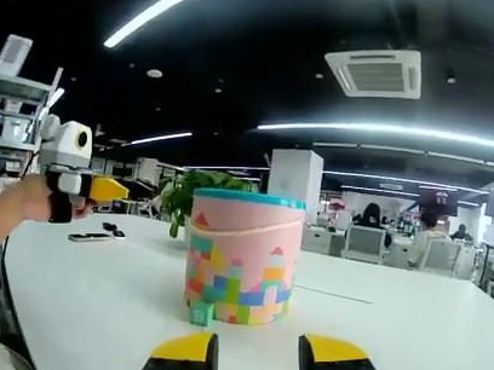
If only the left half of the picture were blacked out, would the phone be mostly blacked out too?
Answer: yes
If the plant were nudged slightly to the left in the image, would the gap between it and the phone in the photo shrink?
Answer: yes
